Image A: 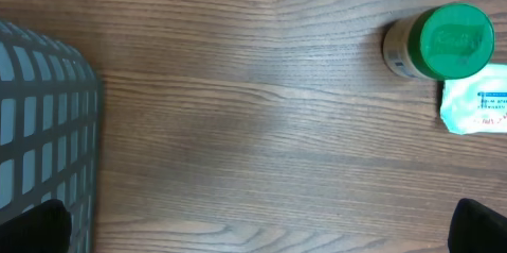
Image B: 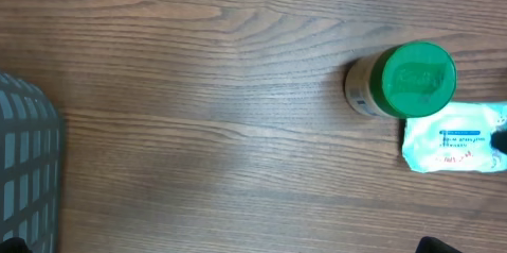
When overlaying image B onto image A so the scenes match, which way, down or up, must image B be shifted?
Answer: up
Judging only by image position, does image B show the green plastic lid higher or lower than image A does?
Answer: lower
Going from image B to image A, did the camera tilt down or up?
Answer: down
